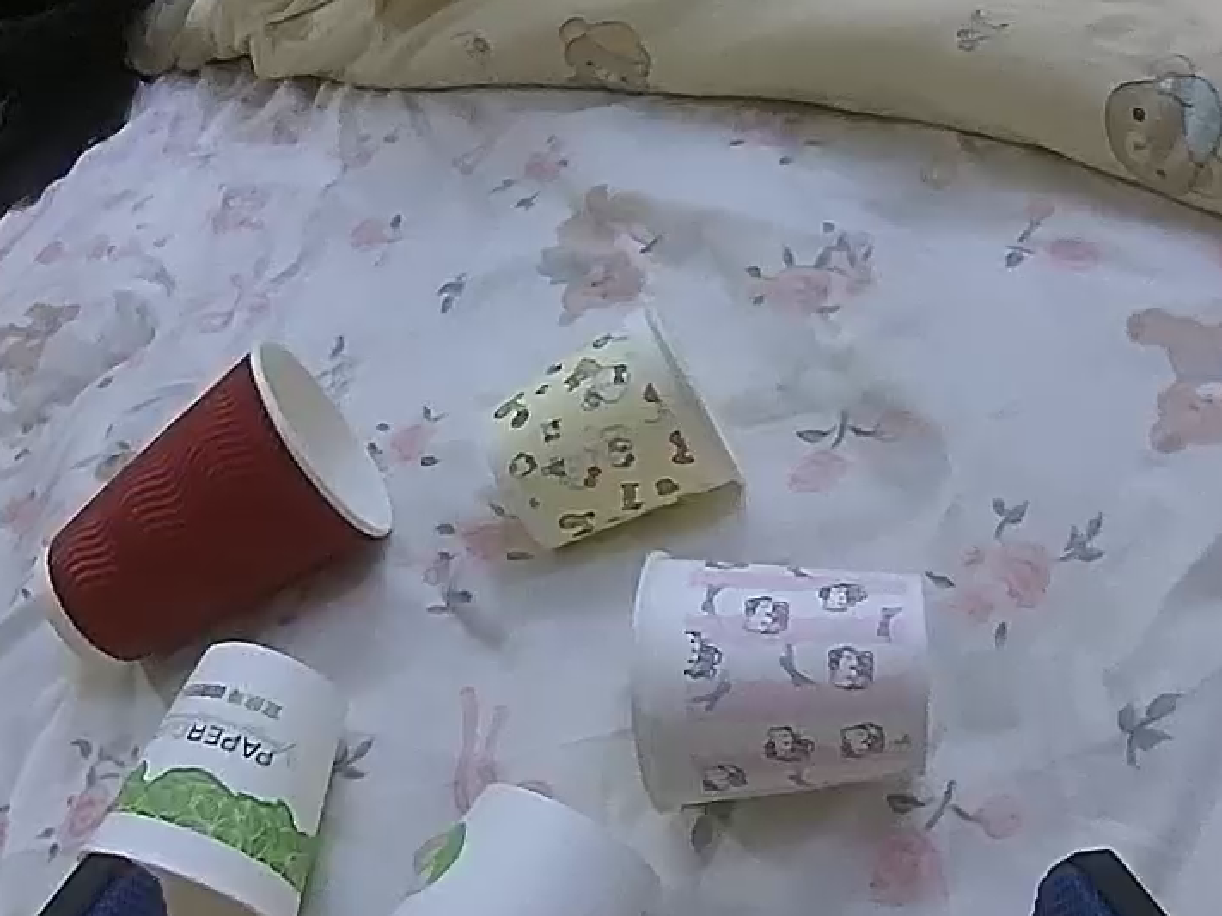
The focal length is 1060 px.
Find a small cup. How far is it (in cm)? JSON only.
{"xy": [770, 679], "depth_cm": 24.5}
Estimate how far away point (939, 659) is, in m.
0.285
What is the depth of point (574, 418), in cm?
32.7
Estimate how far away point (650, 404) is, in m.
0.320
